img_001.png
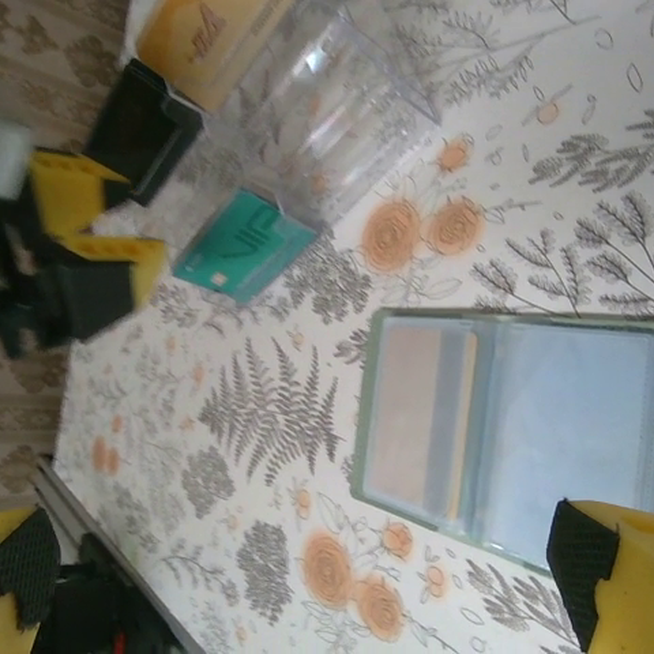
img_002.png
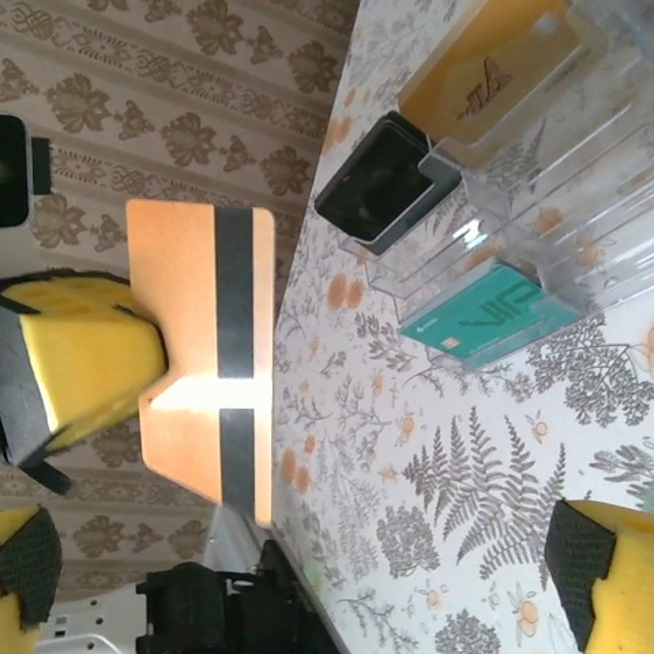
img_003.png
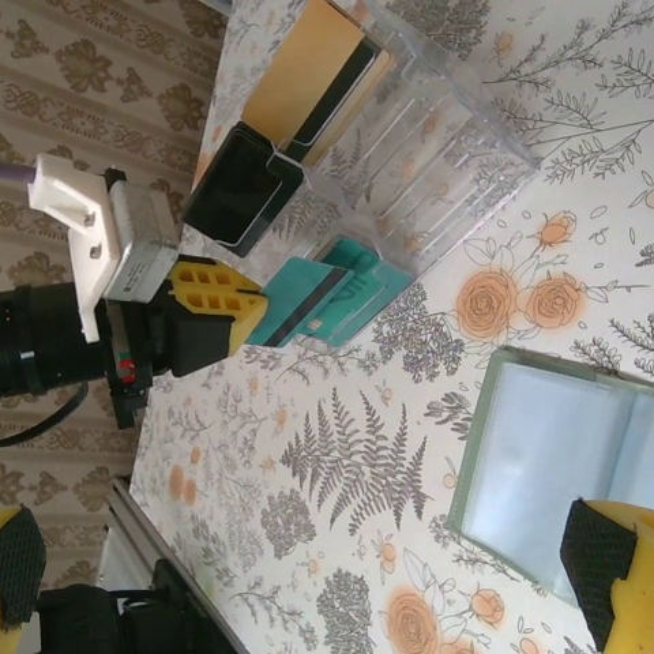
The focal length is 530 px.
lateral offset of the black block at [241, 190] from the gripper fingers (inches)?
Left: 1.5 inches.
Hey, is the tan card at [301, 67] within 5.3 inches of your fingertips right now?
No.
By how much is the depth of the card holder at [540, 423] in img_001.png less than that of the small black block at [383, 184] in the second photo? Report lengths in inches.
4.0 inches.
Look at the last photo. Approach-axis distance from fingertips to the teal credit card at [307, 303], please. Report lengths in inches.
About 9.9 inches.
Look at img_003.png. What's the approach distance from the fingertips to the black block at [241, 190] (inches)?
About 11.8 inches.
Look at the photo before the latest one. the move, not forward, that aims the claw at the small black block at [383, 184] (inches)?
Right: 2.0 inches, up: 0.6 inches.
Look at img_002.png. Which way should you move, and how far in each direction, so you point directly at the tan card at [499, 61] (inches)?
Right: 3.7 inches, up: 3.1 inches.
